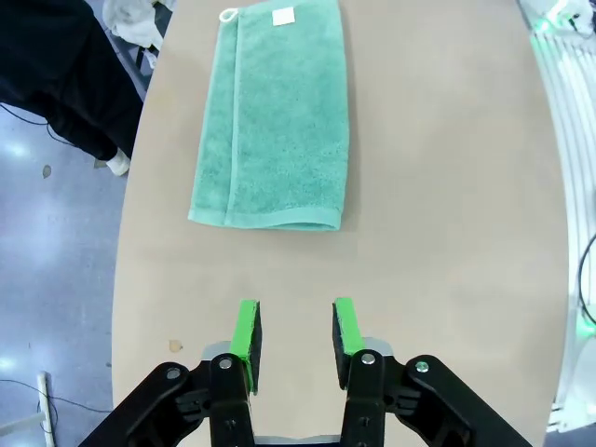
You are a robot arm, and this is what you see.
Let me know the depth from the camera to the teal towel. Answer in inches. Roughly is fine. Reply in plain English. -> 16 inches or so.
